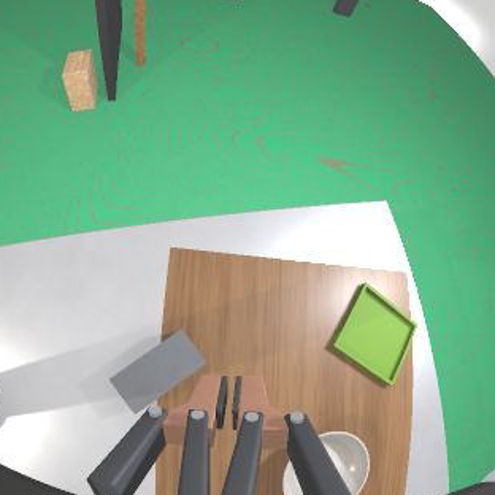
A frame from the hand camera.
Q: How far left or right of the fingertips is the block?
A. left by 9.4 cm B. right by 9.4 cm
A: A
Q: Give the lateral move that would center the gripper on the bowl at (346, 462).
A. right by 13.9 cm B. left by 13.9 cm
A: A
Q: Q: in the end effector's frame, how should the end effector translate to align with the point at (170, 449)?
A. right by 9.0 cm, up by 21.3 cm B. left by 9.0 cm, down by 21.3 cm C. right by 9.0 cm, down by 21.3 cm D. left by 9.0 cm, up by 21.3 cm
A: B
